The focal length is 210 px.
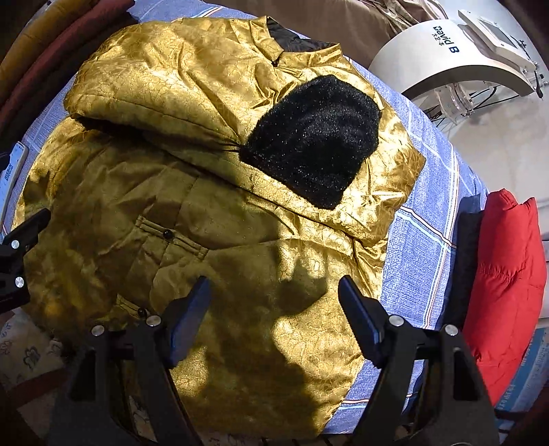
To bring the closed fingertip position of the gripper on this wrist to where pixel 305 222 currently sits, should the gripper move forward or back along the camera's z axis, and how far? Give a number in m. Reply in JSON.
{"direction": "forward", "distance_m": 0.091}

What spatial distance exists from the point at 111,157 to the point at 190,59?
0.475 ft

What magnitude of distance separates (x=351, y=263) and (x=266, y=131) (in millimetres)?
169

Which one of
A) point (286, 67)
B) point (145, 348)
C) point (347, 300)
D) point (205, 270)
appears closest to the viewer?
point (145, 348)

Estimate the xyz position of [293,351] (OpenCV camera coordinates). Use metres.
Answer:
(0.020, 0.133, 0.199)

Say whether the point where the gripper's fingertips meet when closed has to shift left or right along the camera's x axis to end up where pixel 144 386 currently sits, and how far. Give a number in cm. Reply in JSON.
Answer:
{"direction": "left", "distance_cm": 4.0}

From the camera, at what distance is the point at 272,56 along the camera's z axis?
0.24 metres

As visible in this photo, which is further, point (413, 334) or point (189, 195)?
point (189, 195)

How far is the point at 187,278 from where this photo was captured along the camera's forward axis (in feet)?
0.59

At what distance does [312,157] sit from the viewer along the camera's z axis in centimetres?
19.6

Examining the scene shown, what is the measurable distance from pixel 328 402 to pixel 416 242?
0.877 feet

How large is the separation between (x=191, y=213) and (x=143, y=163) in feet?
0.27

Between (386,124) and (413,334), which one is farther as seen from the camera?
(386,124)

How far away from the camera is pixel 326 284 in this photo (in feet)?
0.72

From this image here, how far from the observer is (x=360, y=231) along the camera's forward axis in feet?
0.73

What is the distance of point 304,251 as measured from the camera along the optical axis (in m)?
0.22

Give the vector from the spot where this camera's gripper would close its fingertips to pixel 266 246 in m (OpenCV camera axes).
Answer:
(-0.010, -0.017, 0.079)

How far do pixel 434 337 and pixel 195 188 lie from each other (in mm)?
216

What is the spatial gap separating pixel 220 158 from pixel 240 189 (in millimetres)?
38

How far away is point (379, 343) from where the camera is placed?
66mm

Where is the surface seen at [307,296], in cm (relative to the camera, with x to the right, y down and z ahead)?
(3.4, 7.2, 21.0)

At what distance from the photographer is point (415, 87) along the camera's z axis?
0.54 metres

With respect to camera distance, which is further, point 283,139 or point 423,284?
point 423,284

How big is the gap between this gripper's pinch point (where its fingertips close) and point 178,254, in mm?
108

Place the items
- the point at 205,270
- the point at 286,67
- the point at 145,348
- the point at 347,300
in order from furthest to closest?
1. the point at 286,67
2. the point at 205,270
3. the point at 347,300
4. the point at 145,348

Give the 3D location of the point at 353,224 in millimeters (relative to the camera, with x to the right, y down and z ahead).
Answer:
(84, -3, 218)

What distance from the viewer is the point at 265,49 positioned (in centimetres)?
23.6
